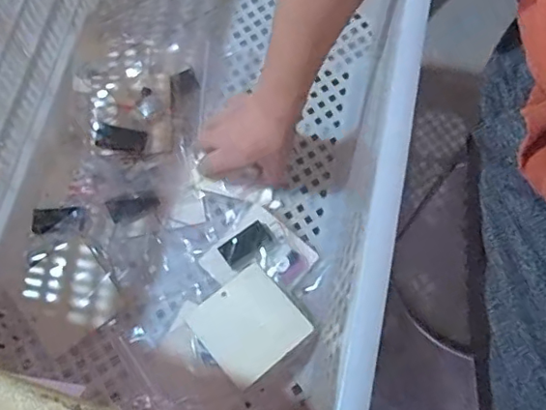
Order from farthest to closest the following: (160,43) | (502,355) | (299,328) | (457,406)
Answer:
(457,406), (160,43), (299,328), (502,355)

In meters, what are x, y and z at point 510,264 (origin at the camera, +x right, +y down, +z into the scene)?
(0.170, 0.043, 0.394)

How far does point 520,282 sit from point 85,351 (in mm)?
460

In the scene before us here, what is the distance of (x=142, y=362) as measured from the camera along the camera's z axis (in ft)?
1.980

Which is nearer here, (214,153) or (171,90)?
(214,153)

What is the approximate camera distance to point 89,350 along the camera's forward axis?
61.6 cm

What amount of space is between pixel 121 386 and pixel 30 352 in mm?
116

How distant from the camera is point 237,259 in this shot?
2.026 feet

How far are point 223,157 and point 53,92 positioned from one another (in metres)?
0.253

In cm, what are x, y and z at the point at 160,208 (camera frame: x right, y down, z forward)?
(-13.2, 0.4, 64.9)

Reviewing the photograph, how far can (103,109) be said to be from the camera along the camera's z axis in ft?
2.222

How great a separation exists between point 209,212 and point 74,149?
0.626 ft

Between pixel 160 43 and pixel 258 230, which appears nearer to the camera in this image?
pixel 258 230

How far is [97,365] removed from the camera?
60.8 cm

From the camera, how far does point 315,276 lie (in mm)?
619

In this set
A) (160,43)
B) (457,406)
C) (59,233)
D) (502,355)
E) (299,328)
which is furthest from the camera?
(457,406)

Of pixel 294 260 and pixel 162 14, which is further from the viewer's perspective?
pixel 162 14

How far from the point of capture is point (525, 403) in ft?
1.294

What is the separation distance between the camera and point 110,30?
0.744 meters

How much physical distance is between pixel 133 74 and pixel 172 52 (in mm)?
62

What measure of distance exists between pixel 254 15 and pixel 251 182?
0.810ft

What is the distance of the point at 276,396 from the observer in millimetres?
591

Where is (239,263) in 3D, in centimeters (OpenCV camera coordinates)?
(-3.8, 6.5, 61.5)
